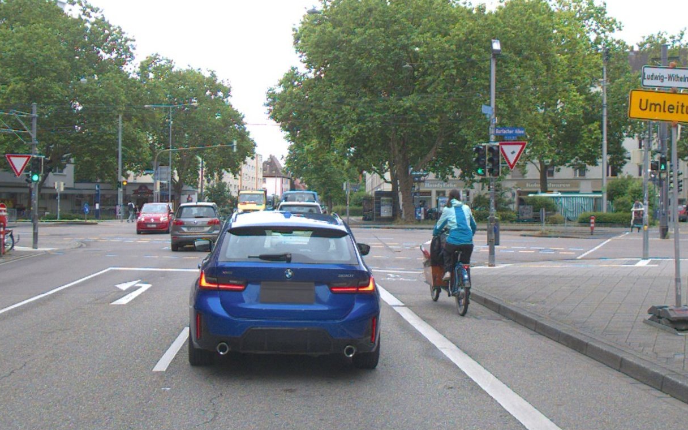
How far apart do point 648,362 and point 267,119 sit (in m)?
62.7

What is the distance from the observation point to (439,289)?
15290 mm

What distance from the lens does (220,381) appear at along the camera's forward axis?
797cm

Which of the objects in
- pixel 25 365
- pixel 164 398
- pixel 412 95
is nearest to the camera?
pixel 164 398

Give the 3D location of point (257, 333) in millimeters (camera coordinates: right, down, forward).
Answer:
(-744, 972, 7857)

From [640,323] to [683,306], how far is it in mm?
2077

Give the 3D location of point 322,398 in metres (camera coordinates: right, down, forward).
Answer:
(-0.18, 1.44, 7.54)

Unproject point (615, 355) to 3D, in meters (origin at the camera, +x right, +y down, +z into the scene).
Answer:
(2.79, 1.37, 9.53)

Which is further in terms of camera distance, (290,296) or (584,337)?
(584,337)

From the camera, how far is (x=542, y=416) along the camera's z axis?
270 inches

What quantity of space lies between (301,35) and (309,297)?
210 ft

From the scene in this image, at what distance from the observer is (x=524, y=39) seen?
66401 millimetres

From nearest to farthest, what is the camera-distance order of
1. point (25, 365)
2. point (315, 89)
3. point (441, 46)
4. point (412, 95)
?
1. point (25, 365)
2. point (441, 46)
3. point (315, 89)
4. point (412, 95)

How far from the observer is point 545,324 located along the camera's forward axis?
12.0m

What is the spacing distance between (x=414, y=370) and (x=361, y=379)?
0.77m

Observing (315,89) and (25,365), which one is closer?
(25,365)

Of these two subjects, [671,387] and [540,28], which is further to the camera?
[540,28]

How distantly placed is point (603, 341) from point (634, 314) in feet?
8.13

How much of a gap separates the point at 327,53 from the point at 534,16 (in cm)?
1525

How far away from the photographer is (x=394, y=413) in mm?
7011

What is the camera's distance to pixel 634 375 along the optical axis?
351 inches

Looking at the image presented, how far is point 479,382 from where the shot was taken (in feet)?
27.0

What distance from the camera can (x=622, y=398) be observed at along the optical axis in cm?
772
